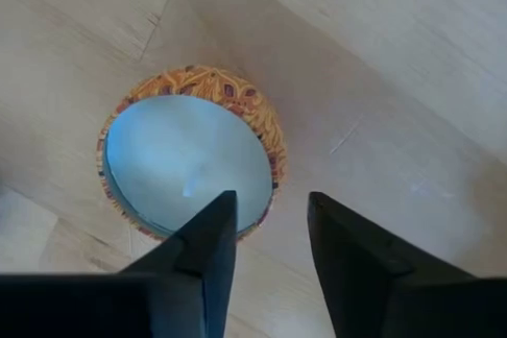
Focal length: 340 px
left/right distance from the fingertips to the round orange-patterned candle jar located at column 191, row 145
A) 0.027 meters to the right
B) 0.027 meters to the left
B
